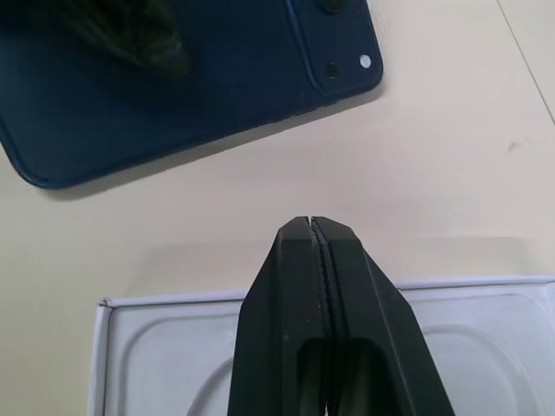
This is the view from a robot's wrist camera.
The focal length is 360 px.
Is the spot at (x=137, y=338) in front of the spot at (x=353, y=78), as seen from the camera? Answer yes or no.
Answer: yes
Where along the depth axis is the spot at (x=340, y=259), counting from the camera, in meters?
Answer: approximately 0.071 meters
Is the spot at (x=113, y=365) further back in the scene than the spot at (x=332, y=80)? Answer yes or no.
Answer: no
